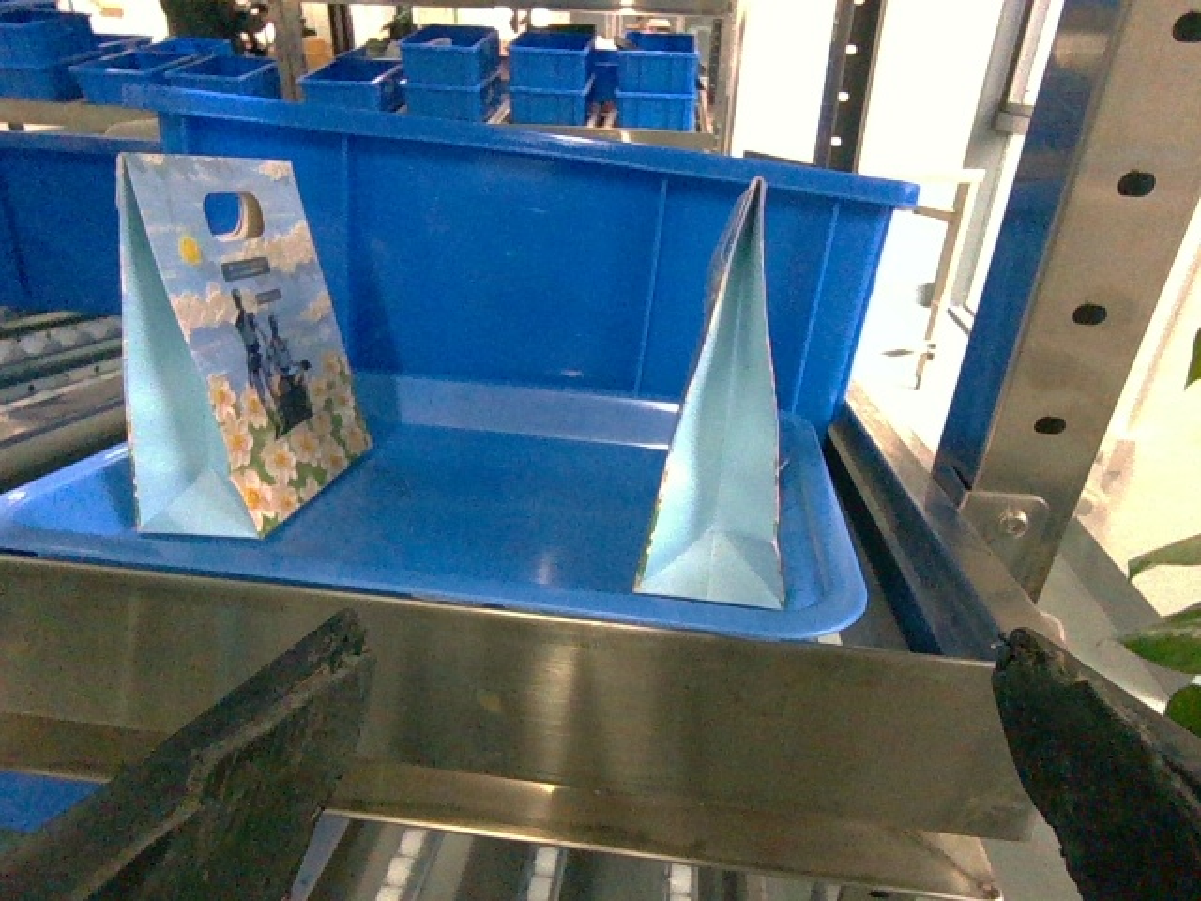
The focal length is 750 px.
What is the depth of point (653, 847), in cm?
25.8
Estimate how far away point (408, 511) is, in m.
0.37
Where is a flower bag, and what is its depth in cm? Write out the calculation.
Pixel: (237, 350)
Edges: (236, 159), (253, 538)
Size in the image = √((253 - 236)² + (538 - 159)²) = 379 px
True size ≈ 17.0 cm
Depth = focal length × true size / size in the image = 750 × 17.0 / 379 = 33.6 cm
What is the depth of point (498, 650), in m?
0.23
